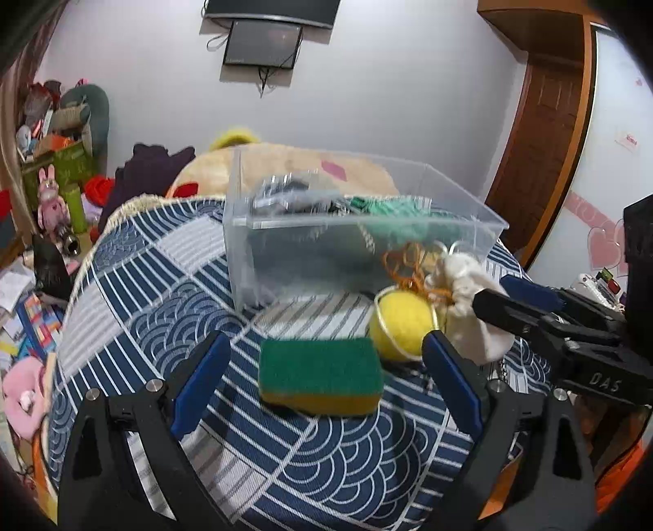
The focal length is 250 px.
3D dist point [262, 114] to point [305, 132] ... 289 millimeters
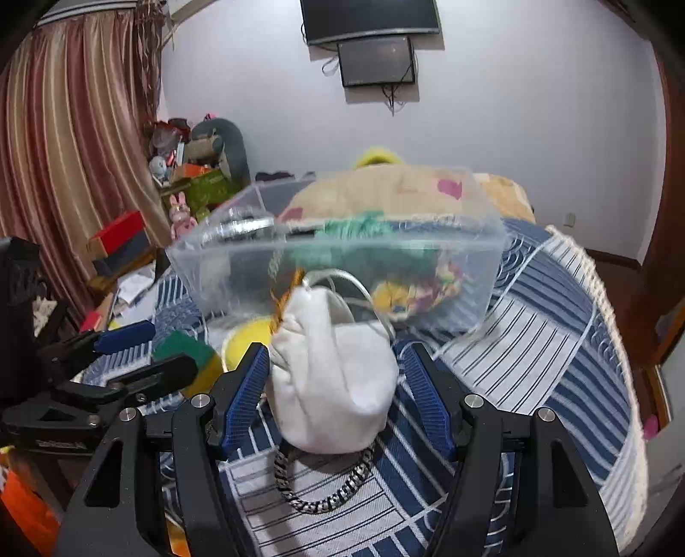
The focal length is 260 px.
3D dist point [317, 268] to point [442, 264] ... 73 millimeters
